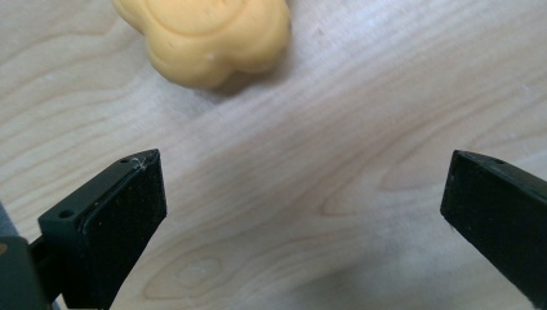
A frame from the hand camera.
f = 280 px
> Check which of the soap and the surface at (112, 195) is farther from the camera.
Probably the soap.
